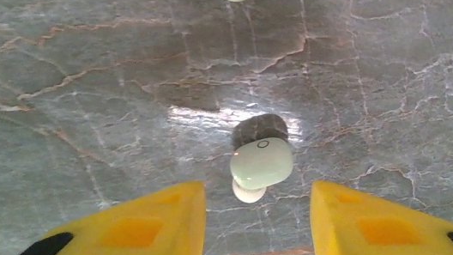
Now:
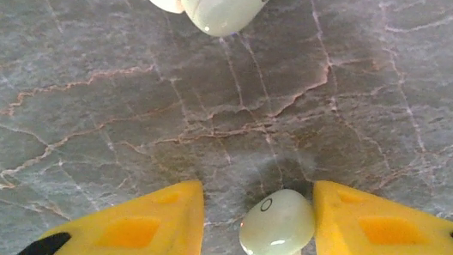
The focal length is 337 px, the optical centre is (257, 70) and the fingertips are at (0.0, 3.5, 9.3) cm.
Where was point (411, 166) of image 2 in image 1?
[356, 125]
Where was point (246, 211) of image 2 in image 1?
[226, 150]
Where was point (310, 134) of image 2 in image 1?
[284, 91]
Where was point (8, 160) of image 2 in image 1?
[28, 85]
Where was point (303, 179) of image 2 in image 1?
[273, 127]
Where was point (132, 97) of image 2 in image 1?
[148, 43]
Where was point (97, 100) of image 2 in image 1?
[118, 42]
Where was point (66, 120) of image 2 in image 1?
[88, 56]
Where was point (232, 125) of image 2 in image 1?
[224, 76]
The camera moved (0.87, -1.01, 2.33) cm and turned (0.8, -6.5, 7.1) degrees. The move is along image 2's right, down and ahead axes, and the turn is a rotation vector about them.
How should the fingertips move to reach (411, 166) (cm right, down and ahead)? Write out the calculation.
In image 1: (356, 125)
Lens distortion: small
With the camera's turn undone = (356, 125) rotated by (-0.8, 6.5, -7.1) degrees = (406, 117)
Parallax in y = 117 - 166 = -49 px
Pixels from centre = 117 - 70 = 47 px
Depth = (focal length * move down - pixels from centre * move ahead) / parallax = (337 * (-1.01) - 47 * 2.33) / (-49) = (-340.37 - 109.51) / (-49) = -449.88 / (-49) = 9.2 cm
Right of the camera = (x - centre x) * depth / focal length = (411 - 257) * 9.2 / 337 = 4.2 cm
Down from the camera = (y - centre y) * depth / focal length = (166 - 70) * 9.2 / 337 = 2.6 cm
From the fingertips = (right, down, depth) - fingertips = (4.2, 2.6, 9.2) - (0.0, 3.5, 9.3) = (4.2, -0.9, -0.1) cm
Would the fingertips close on that exact spot? maybe
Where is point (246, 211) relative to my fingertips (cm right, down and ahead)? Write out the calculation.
In image 1: (226, 150)
Lens distortion: small
With the camera's turn undone = (226, 150) rotated by (-0.8, 6.5, -7.1) degrees = (275, 156)
Parallax in y = 156 - 211 = -55 px
Pixels from centre = 156 - 70 = 86 px
Depth = (focal length * move down - pixels from centre * move ahead) / parallax = (337 * (-1.01) - 86 * 2.33) / (-55) = (-340.37 - 200.38) / (-55) = -540.75 / (-55) = 9.8 cm
Right of the camera = (x - centre x) * depth / focal length = (246 - 257) * 9.8 / 337 = -0.3 cm
Down from the camera = (y - centre y) * depth / focal length = (211 - 70) * 9.8 / 337 = 4.1 cm
From the fingertips = (right, down, depth) - fingertips = (-0.3, 4.1, 9.8) - (0.0, 3.5, 9.3) = (-0.3, 0.6, 0.5) cm
Would the fingertips close on that exact spot? yes
